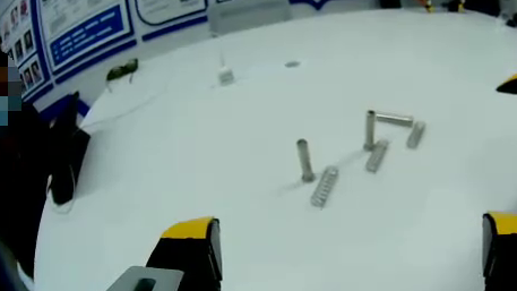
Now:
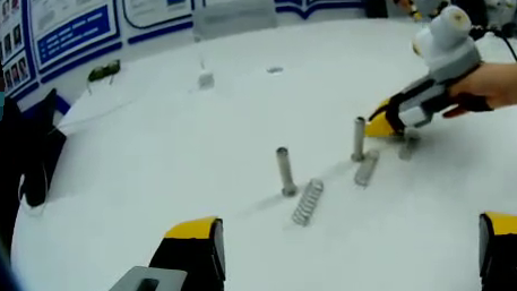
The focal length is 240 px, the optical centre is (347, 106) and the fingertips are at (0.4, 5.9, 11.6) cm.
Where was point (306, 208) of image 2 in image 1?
[323, 192]
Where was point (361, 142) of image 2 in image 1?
[372, 133]
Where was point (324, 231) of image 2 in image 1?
[339, 215]
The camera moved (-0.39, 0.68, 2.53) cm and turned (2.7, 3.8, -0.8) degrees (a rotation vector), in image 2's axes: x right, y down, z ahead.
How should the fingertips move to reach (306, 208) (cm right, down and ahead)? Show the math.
Match in image 1: (323, 192)
Lens distortion: small
With the camera's turn undone = (323, 192) rotated by (-2.7, -3.8, 0.8) degrees = (305, 205)
Shift in y = 205 - 208 = -3 px, too small to triangulate
Depth by eye ≈ 22.2 cm
Right of the camera ≈ -4.0 cm
Down from the camera ≈ 10.1 cm
Offset = (right, down, depth) - fingertips = (-4.0, 10.1, 22.2) - (0.4, 5.9, 11.6) = (-4.4, 4.2, 10.6) cm
Between the fingers? no
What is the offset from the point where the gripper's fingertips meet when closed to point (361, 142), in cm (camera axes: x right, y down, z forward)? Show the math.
Match in image 1: (372, 133)
Lens distortion: small
With the camera's turn undone = (372, 133) rotated by (-2.7, -3.8, 0.8) degrees = (356, 145)
Shift in x = 356 - 361 = -5 px, too small to triangulate
Depth by eye ≈ 27.9 cm
Right of the camera = (x - centre x) · depth / focal length = (361 - 347) · 27.9 / 240 = 1.6 cm
Down from the camera = (y - centre y) · depth / focal length = (142 - 106) · 27.9 / 240 = 4.2 cm
Offset = (right, down, depth) - fingertips = (1.6, 4.2, 27.9) - (0.4, 5.9, 11.6) = (1.2, -1.7, 16.3) cm
Between the fingers? no
